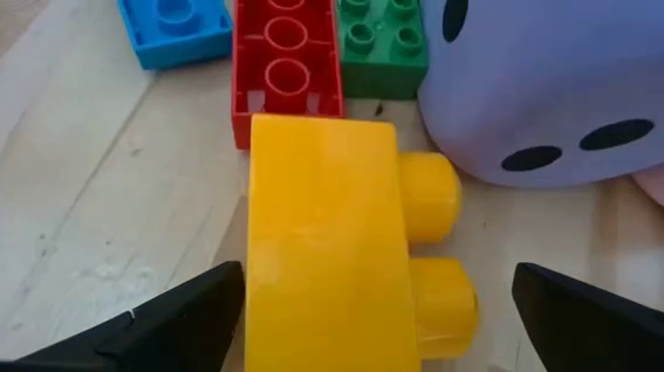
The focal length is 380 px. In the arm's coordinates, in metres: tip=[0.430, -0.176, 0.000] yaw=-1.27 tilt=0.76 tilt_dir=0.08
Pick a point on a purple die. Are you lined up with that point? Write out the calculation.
Purple die: pixel (581, 87)
Where the gripper would land if lowered straight down: (384, 280)
Error right in the image ≈ 0.035 m
Error up in the image ≈ 0.035 m
Image right, in the arm's axes = (cos(yaw), sin(yaw)) = (cos(-1.27), sin(-1.27)) = (0.296, -0.955)
Image up, in the arm's axes = (-sin(yaw), cos(yaw)) = (0.955, 0.296)
Move = error right · image right + error up · image up = 0.035 · (0.296, -0.955) + 0.035 · (0.955, 0.296) = (0.044, -0.023) m
New position = tip + move = (0.430, -0.176) + (0.044, -0.023) = (0.474, -0.199) m
Length of the move = √(0.044² + (-0.023)²) = 0.050 m
Lined up (within 0.02 m)? 0.050 ≥ 0.02, so no
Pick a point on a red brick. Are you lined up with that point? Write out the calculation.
Red brick: pixel (285, 59)
Where the gripper would land if lowered straight down: (384, 280)
Error right in the image ≈ -0.032 m
Error up in the image ≈ 0.059 m
Image right, in the arm's axes = (cos(yaw), sin(yaw)) = (cos(-1.27), sin(-1.27)) = (0.296, -0.955)
Image up, in the arm's axes = (-sin(yaw), cos(yaw)) = (0.955, 0.296)
Move = error right · image right + error up · image up = -0.032 · (0.296, -0.955) + 0.059 · (0.955, 0.296) = (0.047, 0.048) m
New position = tip + move = (0.430, -0.176) + (0.047, 0.048) = (0.477, -0.128) m
Length of the move = √(0.047² + 0.048²) = 0.067 m
Lined up (within 0.02 m)? 0.067 ≥ 0.02, so no
